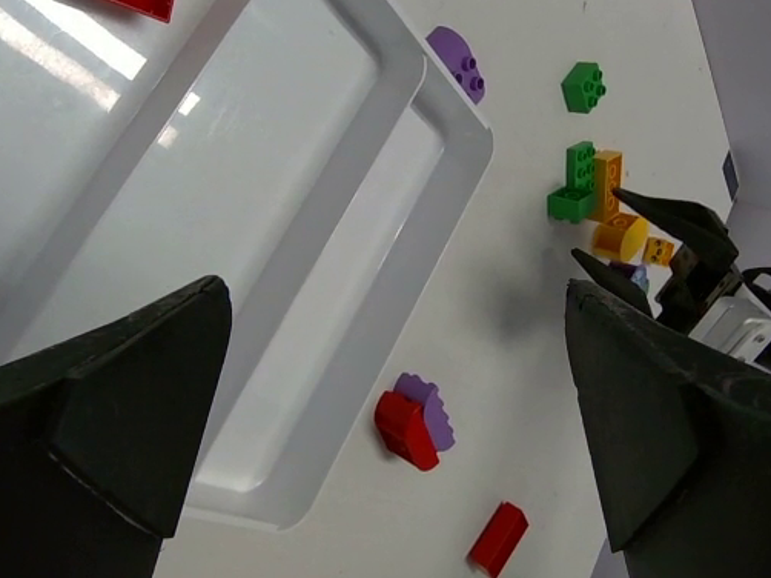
Of the two objects the purple lego @ (447, 42) and the green lego @ (584, 88), which is at the smaller distance from the gripper's fingertips?
The purple lego
Is the small green brick @ (570, 203) located at a straight-line distance of at most 0.2 m from the gripper's fingertips? Return a boolean.
False
